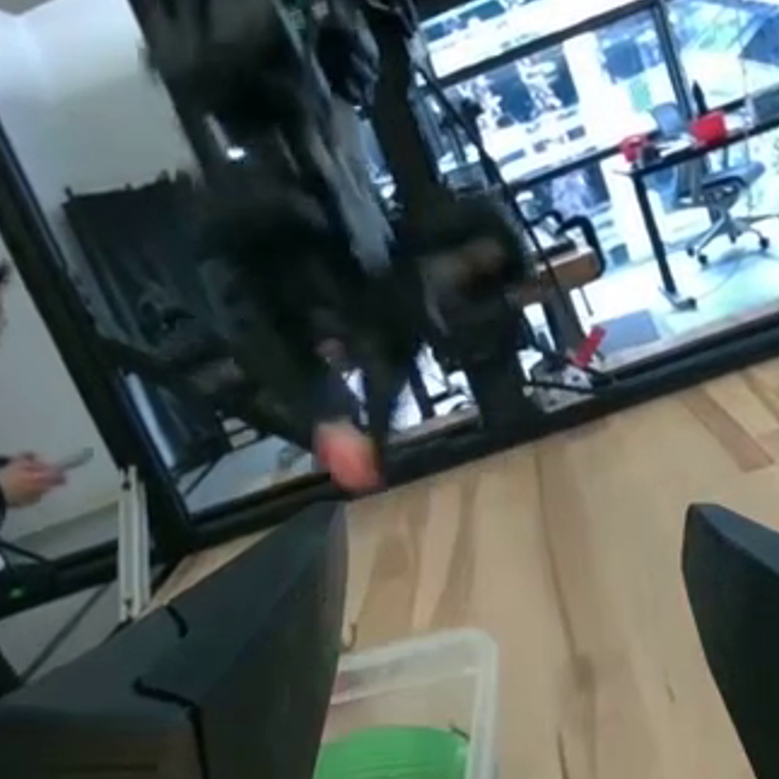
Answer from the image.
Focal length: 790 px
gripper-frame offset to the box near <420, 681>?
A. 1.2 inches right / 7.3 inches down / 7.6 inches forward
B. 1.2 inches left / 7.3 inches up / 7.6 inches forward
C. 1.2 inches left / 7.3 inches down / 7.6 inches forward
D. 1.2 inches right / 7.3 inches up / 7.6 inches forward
C

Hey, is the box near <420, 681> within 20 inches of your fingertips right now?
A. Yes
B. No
A

